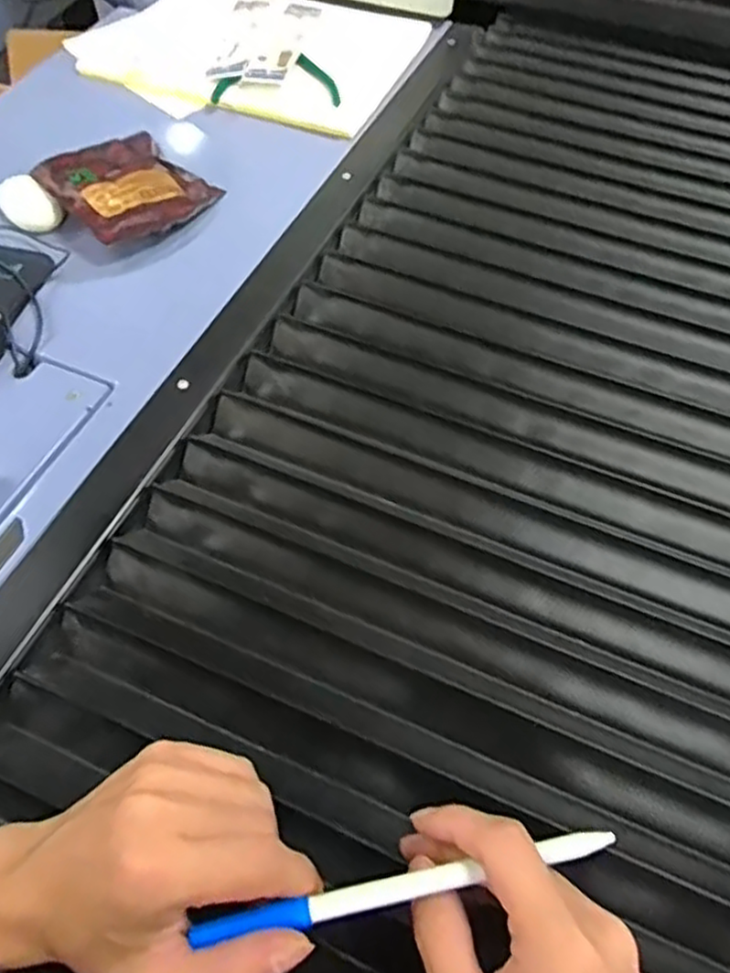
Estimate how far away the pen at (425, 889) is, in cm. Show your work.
Opposite edges: (187, 940), (615, 840)
Physical size across the line of sight: about 17.3 cm
Size in the image = sqrt((615 - 187)^2 + (940 - 840)^2) = 440 px
Focal length: about 710 px
Distance from the camera = focal length * physical size / size in the image = 710 * 17.3 / 440 = 27.9 cm
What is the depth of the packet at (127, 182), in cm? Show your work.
Opposite edges: (31, 172), (223, 194)
Physical size across the line of sight: about 17.8 cm
Size in the image = sqrt((223 - 31)^2 + (194 - 172)^2) = 193 px
Distance from the camera = focal length * physical size / size in the image = 710 * 17.8 / 193 = 65.5 cm
